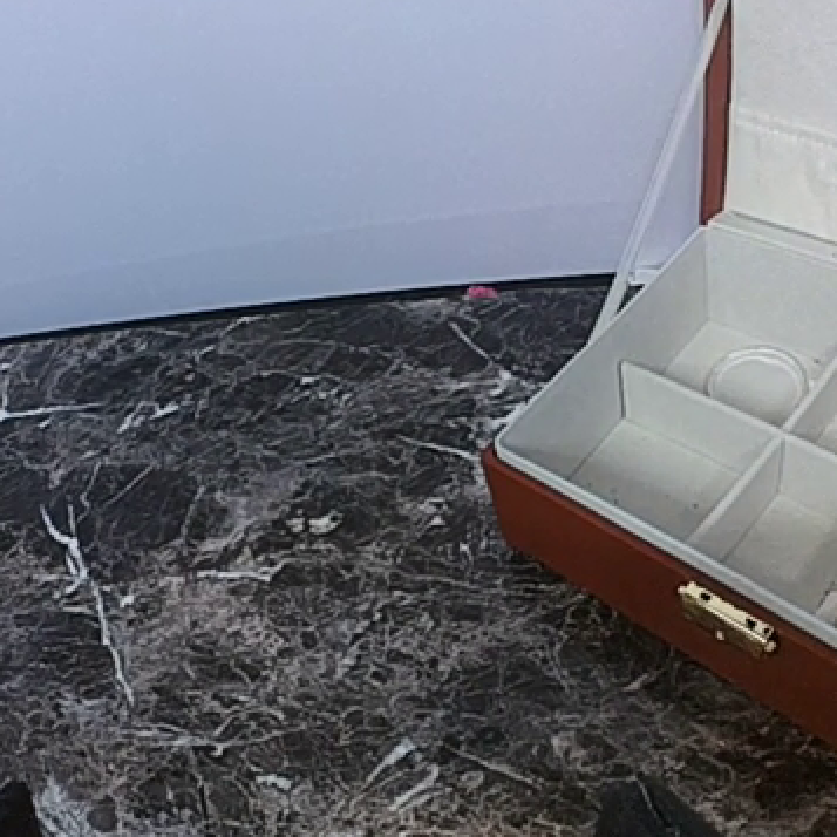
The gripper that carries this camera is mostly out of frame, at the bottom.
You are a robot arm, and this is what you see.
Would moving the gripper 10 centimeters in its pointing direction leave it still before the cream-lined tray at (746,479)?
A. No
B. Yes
B. Yes
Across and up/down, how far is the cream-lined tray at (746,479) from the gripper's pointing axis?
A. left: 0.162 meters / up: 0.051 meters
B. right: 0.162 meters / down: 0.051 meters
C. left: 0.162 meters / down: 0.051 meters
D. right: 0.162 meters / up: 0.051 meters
B. right: 0.162 meters / down: 0.051 meters
